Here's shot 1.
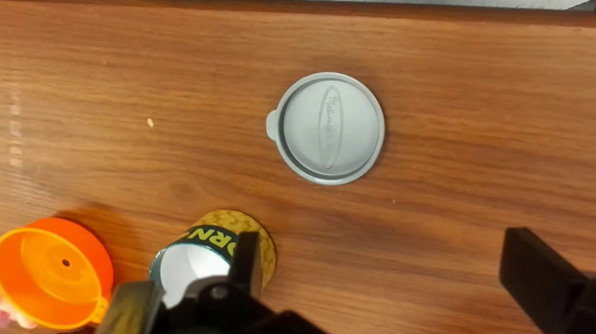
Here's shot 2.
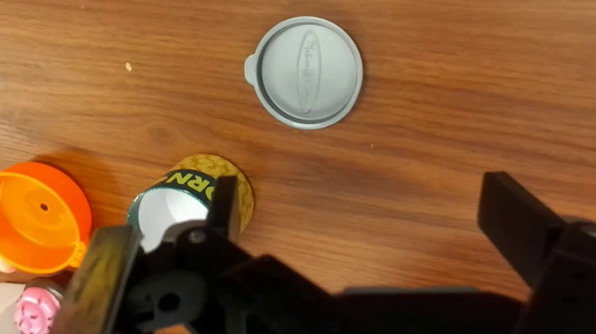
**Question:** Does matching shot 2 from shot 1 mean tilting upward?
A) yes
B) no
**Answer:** B) no

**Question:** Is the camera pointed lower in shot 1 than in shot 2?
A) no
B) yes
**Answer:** A) no

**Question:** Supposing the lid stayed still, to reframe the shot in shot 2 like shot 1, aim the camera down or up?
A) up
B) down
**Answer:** A) up

